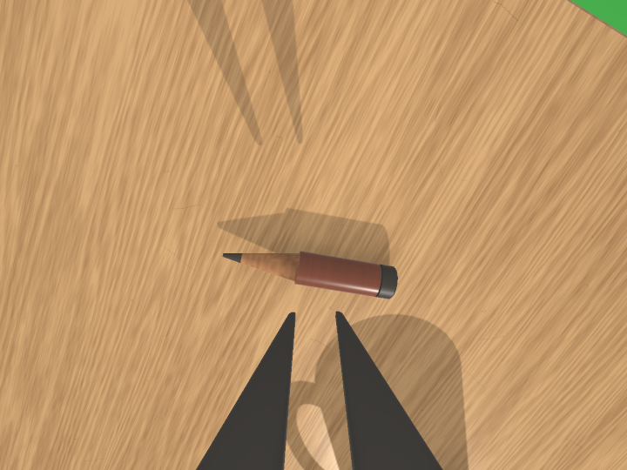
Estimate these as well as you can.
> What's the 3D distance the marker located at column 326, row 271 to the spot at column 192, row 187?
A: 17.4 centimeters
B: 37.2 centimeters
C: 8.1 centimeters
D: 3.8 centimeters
C
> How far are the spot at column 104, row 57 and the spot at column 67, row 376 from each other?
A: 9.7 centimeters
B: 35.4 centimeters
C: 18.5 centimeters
C
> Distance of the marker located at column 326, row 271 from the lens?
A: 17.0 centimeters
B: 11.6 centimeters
A
